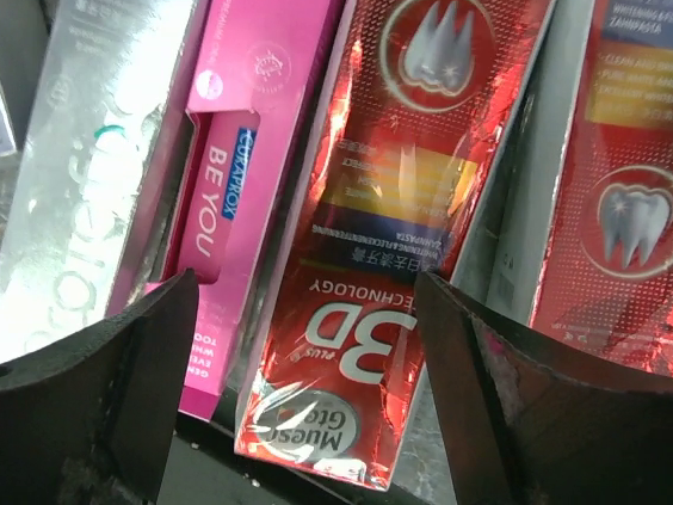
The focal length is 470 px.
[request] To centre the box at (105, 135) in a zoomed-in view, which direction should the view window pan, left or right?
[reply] Left
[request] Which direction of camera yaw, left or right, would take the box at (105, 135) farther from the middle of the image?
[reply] Right
